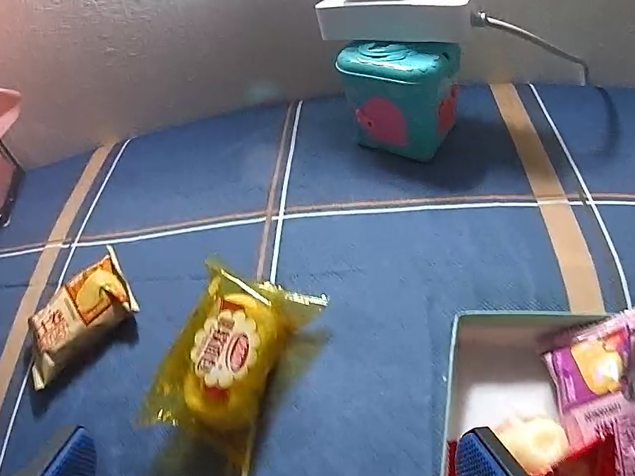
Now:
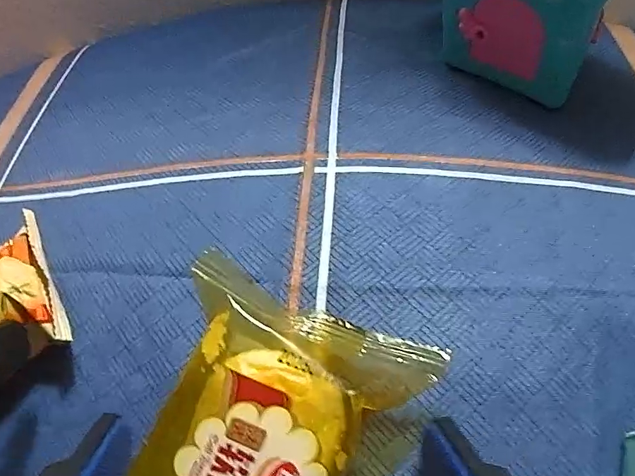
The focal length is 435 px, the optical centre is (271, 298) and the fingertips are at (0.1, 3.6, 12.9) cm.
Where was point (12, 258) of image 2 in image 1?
[103, 270]
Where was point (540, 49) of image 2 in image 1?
[405, 127]
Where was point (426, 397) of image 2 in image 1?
[324, 324]
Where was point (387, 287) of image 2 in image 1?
[306, 273]
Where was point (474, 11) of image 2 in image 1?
[364, 110]
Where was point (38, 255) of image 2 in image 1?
[118, 269]
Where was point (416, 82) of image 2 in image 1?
[338, 158]
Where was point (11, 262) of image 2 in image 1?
[103, 272]
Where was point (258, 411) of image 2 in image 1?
[231, 313]
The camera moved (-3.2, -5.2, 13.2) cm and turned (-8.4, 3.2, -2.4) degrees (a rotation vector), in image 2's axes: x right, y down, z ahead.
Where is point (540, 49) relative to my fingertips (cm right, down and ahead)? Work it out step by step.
In image 1: (405, 127)
Lens distortion: too large to triangulate
Depth by eye ≈ 14.2 cm
Right of the camera ≈ 12.0 cm
Down from the camera ≈ -11.1 cm
Offset = (right, down, depth) − fingertips = (12.0, -11.1, 14.2) − (0.1, 3.6, 12.9) = (11.9, -14.7, 1.3) cm
Between the fingers? no
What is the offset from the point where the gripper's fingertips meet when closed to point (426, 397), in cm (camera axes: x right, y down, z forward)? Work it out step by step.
In image 1: (324, 324)
Lens distortion: small
Corrected for the turn = (324, 324) rotated by (8.4, -3.2, 2.4) degrees = (300, 262)
Shift in y = 262 − 397 = -135 px
Pixels from centre = 262 − 298 = -36 px
Depth = (focal length × move down − pixels from centre × move ahead) ÷ shift = (435 × (-5.2) − (-36) × 13.2) ÷ (-135) = (-2262 − (-475.2)) ÷ (-135) = -1786.8 ÷ (-135) = 13.2 cm
Right of the camera ≈ 5.0 cm
Down from the camera ≈ 3.2 cm
Offset = (right, down, depth) − fingertips = (5.0, 3.2, 13.2) − (0.1, 3.6, 12.9) = (4.9, -0.4, 0.3) cm
Between the fingers? maybe
